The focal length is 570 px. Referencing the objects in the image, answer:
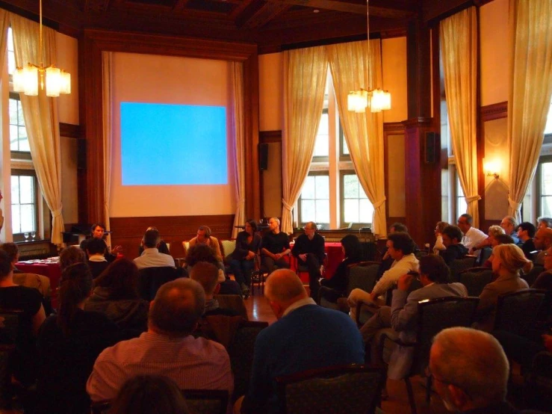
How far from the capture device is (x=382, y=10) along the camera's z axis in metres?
10.1

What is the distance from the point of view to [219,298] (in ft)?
12.3

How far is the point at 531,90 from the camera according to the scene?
27.1 feet

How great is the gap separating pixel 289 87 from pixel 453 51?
3.23m

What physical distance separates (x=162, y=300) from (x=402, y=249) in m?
3.05

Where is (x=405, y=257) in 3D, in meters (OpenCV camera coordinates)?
(1.13, 0.44, 4.98)

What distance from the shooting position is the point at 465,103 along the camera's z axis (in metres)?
9.66

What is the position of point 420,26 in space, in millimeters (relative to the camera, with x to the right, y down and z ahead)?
(2604, -3258, 10305)

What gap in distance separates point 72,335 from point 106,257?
143 inches

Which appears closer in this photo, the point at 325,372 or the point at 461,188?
the point at 325,372

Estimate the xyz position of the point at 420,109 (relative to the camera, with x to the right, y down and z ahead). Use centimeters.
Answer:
(261, -175, 1026)

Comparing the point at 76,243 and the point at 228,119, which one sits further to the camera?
the point at 228,119

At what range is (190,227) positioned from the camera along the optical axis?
446 inches

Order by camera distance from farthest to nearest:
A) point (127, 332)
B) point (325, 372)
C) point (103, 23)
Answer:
point (103, 23)
point (127, 332)
point (325, 372)

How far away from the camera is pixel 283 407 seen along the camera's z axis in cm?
217

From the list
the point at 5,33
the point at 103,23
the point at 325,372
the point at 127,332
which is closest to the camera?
the point at 325,372

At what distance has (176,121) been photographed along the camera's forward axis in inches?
442

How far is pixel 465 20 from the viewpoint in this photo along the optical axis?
9.59 metres

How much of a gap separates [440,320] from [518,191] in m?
5.45

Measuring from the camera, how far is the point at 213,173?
37.9 ft

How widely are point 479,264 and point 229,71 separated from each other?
22.0 feet

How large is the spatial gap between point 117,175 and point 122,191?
33 centimetres

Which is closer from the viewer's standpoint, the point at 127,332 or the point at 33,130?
the point at 127,332
